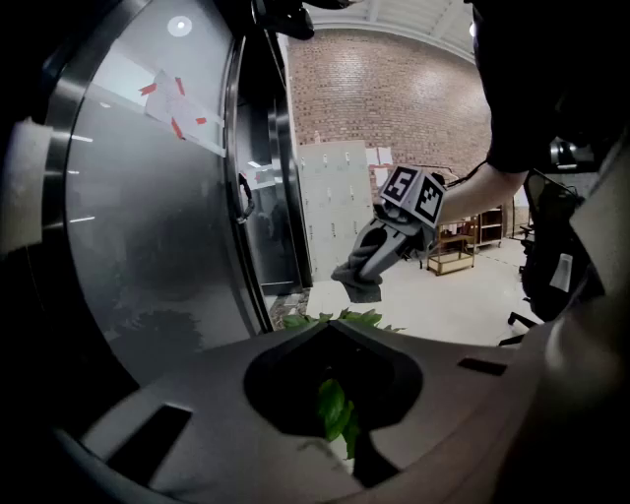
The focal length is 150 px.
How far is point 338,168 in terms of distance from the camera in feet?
5.354

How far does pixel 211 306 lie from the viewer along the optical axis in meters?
0.514

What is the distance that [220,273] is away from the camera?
594 millimetres

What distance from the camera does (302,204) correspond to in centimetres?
167.0

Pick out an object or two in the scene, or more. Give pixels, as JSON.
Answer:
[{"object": "brick wall", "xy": [394, 99]}, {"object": "green leaf", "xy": [335, 410]}, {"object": "office chair", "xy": [551, 267]}]

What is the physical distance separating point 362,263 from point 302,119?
2157mm

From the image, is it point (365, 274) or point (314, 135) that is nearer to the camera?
point (365, 274)

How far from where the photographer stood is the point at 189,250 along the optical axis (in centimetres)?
43.6

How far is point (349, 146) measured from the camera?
5.172 feet

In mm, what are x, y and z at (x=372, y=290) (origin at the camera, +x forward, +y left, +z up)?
(237, -89, -68)

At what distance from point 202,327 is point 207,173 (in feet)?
2.047

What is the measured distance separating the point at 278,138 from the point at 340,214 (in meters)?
1.119

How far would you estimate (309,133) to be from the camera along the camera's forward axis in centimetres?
158.9

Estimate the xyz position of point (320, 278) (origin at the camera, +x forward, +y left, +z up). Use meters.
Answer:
(1.878, -0.010, -0.353)

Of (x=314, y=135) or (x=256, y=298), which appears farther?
(x=314, y=135)

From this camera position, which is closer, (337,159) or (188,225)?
(188,225)

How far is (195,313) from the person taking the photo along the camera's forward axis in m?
0.428

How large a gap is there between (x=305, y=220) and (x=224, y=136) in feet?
4.019
